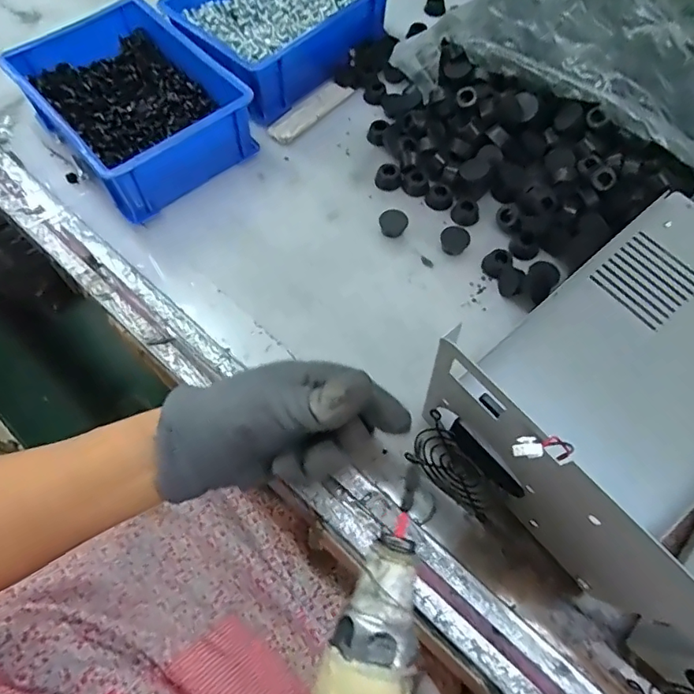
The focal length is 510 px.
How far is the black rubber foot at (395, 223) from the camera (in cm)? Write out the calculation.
Endpoints: (378, 223), (408, 223)
True size ≈ 2.6 cm
Size in pixels = 408 - 378 = 30 px
Depth = focal length · true size / size in pixels = 510 · 2.6 / 30 = 44.2 cm
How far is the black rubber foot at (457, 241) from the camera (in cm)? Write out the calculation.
Endpoints: (455, 225), (455, 256)
True size ≈ 2.6 cm
Size in pixels = 256 - 225 = 31 px
Depth = focal length · true size / size in pixels = 510 · 2.6 / 31 = 42.8 cm
